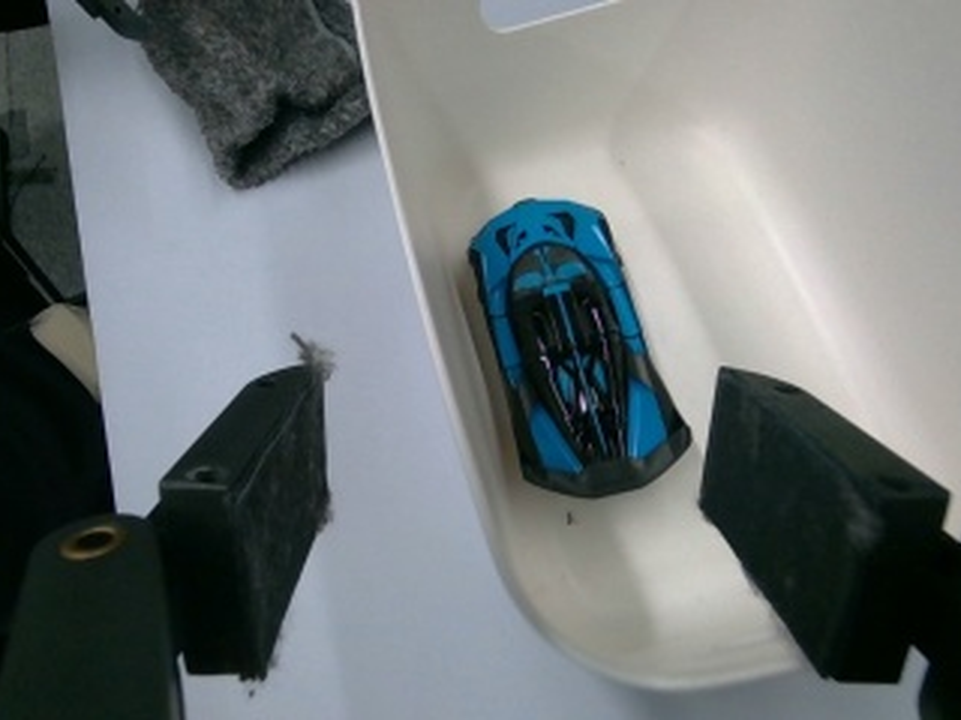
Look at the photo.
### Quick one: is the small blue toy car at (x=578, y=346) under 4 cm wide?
no

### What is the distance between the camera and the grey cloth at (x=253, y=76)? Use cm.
roughly 34.8 cm

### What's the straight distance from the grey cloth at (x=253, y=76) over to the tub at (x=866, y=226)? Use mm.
roughly 310 mm

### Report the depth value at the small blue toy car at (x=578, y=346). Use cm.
roughly 27.6 cm

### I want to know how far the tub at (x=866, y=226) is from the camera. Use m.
roughly 0.286 m

